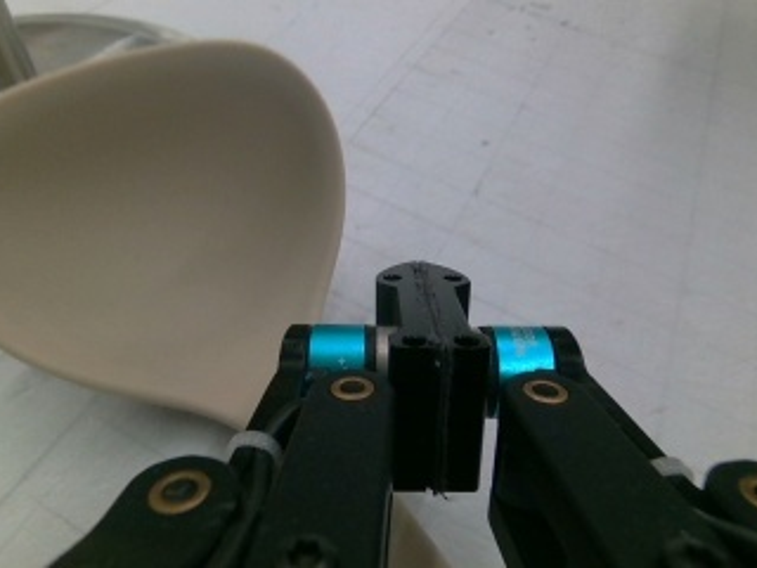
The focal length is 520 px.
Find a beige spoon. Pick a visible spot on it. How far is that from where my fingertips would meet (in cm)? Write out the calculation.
Where the fingertips would meet: at (413, 318), depth ≈ 11.4 cm
Beige spoon: at (126, 195), depth ≈ 11.2 cm
Ahead = object depth − fingertip depth = 11.2 − 11.4 = -0.2 cm
Right of the fingertips ≈ -6.3 cm
Down from the fingertips ≈ -2.7 cm
Distance = √(ahead² + right² + down²) = √((-0.2)² + (-6.3)² + (-2.7)²) = 6.9 cm
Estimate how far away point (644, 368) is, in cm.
14.2
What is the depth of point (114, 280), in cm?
10.2
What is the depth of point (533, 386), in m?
0.069
